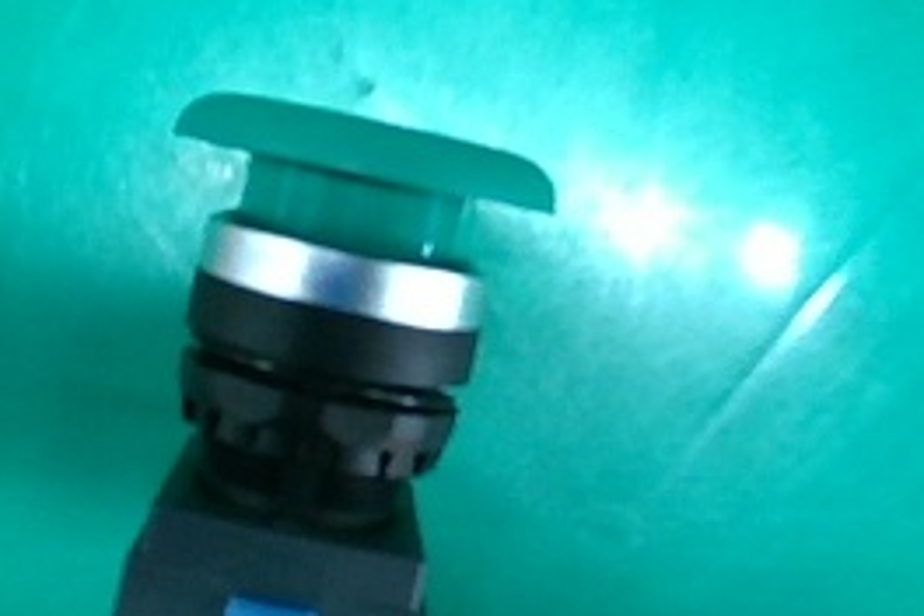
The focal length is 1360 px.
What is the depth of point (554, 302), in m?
0.18
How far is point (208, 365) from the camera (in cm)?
12.5
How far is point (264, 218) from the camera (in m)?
0.13
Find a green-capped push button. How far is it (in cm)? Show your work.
Pixel: (348, 183)
Endpoints: (345, 251), (374, 125)
Size in the image = sqrt((374 - 345)^2 + (251 - 125)^2) = 129 px
Actual size ≈ 1.2 cm
Distance from the camera = focal length * actual size / size in the image = 1360 * 1.2 / 129 = 12.7 cm
